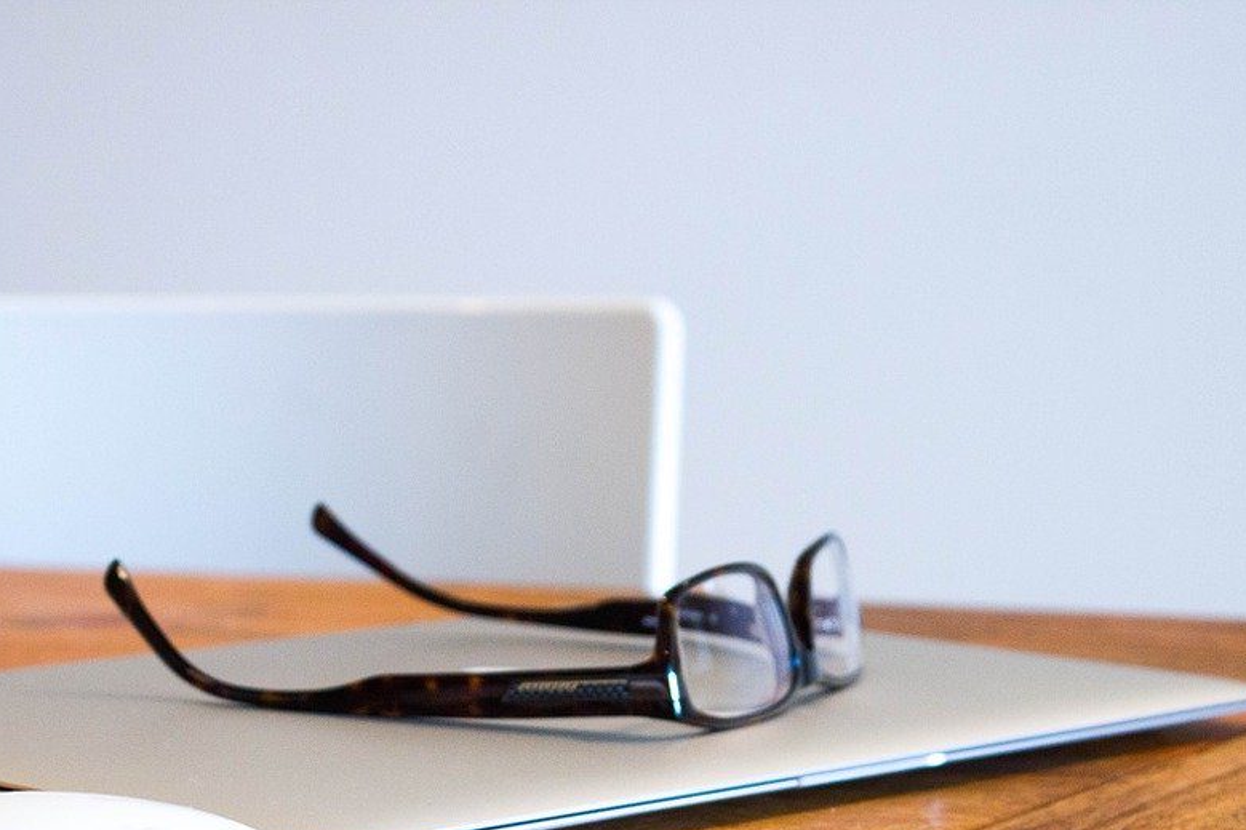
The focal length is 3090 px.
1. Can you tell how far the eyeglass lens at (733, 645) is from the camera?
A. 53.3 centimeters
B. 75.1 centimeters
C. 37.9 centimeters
B.
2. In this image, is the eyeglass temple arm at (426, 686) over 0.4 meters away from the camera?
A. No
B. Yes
B.
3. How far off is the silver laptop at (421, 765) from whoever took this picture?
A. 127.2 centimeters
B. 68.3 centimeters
B.
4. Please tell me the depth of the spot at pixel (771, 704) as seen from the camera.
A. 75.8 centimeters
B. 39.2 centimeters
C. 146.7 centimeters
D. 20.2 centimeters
A.
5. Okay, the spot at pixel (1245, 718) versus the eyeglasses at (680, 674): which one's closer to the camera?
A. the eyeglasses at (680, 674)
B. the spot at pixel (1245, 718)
A.
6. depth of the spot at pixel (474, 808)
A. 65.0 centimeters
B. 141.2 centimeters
A.
